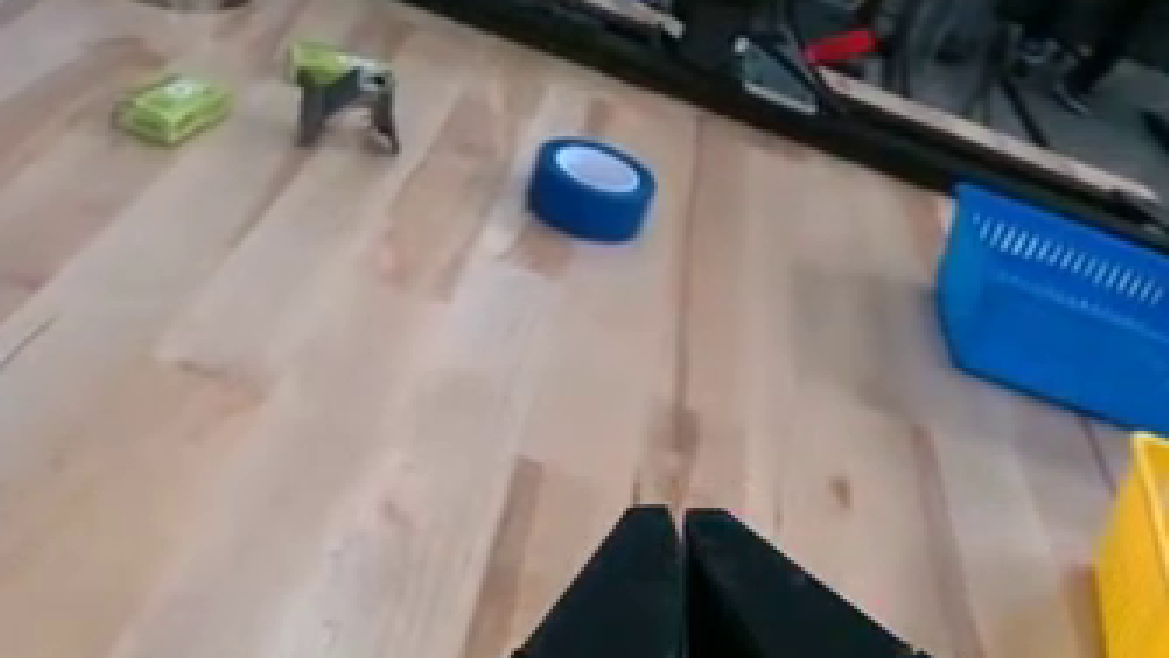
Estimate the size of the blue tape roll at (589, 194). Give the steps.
Real size ≈ 5.8 cm
Edges: (533, 171), (646, 208)
Size in pixels = sqrt((646 - 533)^2 + (208 - 171)^2) = 119 px
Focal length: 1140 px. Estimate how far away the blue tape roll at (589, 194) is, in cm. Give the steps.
Depth = focal length * real size / size in pixels = 1140 * 5.8 / 119 = 55.6 cm
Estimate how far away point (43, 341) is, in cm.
37.5
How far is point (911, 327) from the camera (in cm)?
58.9
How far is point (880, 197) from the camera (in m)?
0.717
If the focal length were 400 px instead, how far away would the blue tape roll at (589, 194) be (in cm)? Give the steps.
Depth = focal length * real size / size in pixels = 400 * 5.8 / 119 = 19.5 cm
